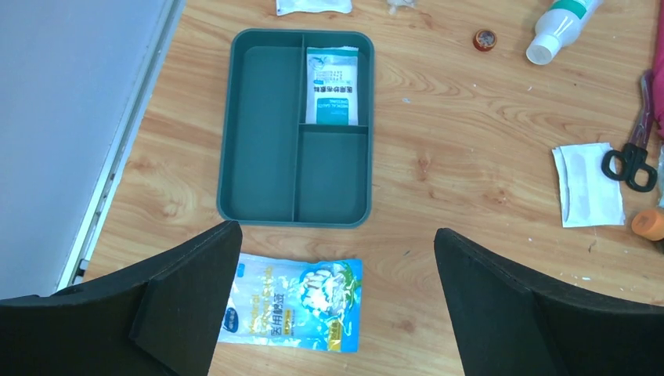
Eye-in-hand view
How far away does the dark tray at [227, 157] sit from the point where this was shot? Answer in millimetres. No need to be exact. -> 359 millimetres
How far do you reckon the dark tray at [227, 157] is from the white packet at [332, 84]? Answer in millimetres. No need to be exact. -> 143 millimetres
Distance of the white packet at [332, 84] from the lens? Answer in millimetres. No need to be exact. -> 385 millimetres
